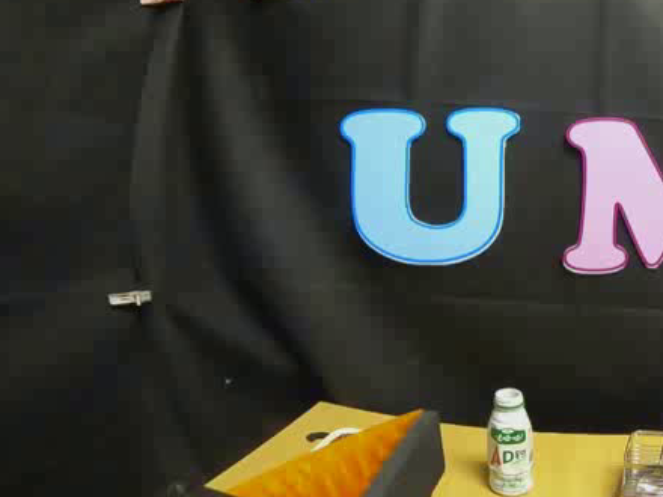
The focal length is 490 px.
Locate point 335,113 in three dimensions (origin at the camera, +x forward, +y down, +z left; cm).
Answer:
(88.5, -28.1, 0.4)

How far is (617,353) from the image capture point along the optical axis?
0.74 meters

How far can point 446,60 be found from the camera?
784 millimetres

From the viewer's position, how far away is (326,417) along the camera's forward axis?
90.6 cm

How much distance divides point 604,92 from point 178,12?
39.02 inches

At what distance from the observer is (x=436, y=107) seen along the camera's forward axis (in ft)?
2.64

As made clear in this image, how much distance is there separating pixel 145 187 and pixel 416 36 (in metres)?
0.68

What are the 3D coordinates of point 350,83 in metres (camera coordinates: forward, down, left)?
(0.866, -0.344, -0.019)

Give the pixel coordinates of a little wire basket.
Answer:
[648,473]

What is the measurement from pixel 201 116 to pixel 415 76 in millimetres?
491

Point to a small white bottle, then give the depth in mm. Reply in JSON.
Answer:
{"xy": [510, 443], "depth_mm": 569}

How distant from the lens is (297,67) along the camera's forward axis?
2.985ft

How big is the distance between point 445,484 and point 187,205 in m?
0.79

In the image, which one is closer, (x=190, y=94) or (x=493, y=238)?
(x=493, y=238)

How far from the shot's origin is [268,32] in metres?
0.93

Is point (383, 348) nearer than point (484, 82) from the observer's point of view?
No

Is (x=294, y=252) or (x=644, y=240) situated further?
(x=294, y=252)

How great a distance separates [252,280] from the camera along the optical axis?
1.00 m

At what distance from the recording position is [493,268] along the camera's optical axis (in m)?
0.81
